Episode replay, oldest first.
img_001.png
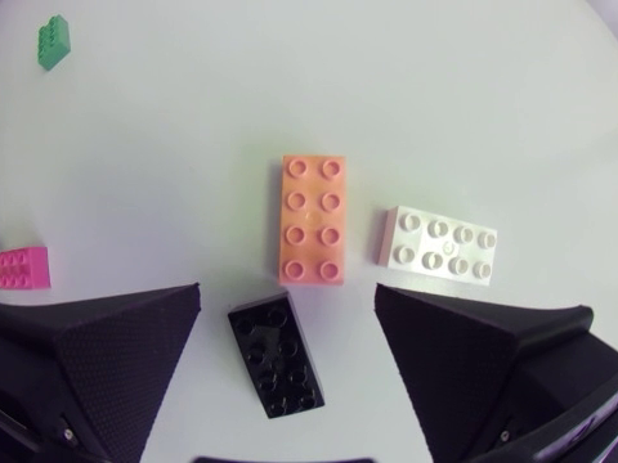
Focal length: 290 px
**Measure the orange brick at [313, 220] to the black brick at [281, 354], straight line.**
Looks like 67 millimeters.

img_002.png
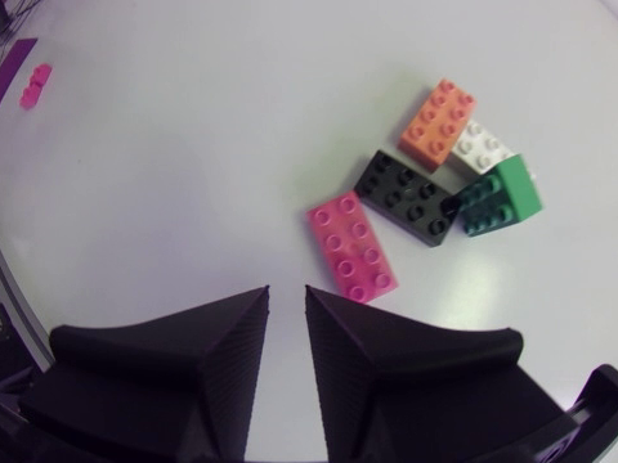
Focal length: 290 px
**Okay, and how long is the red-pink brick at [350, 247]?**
62 millimeters or so.

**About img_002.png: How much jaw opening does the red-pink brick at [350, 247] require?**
Close to 32 millimeters.

